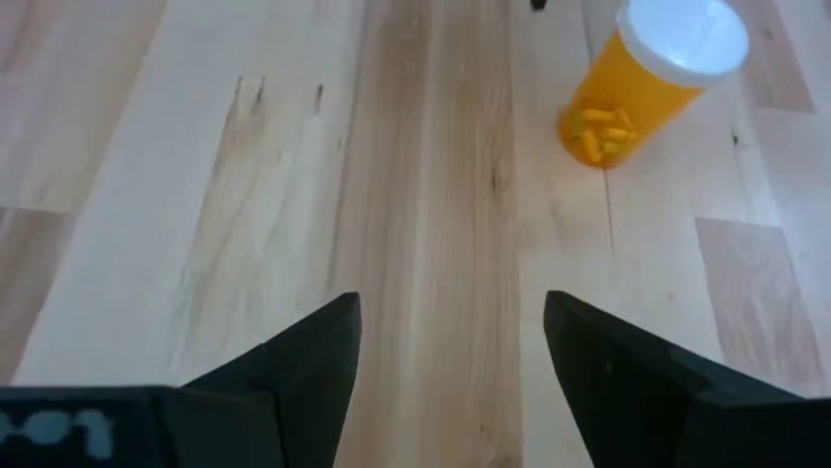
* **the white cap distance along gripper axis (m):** 0.062
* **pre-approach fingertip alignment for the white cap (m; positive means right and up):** (0.080, 0.072)
